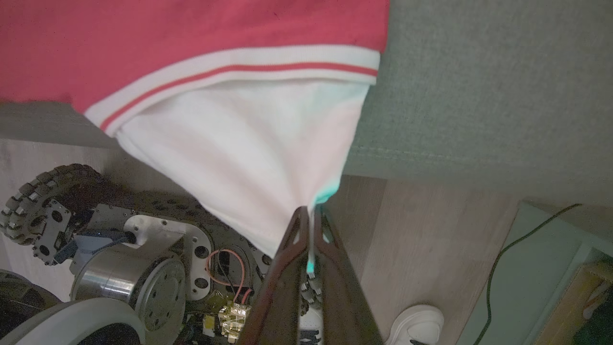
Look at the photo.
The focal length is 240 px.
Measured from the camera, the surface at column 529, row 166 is 17 cm away.
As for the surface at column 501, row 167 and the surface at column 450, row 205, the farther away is the surface at column 450, row 205.
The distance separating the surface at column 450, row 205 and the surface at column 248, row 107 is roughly 57 cm.
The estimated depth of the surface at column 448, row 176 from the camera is 18 cm.
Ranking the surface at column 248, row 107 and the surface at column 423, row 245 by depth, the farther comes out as the surface at column 423, row 245.
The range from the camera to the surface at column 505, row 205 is 57 cm.
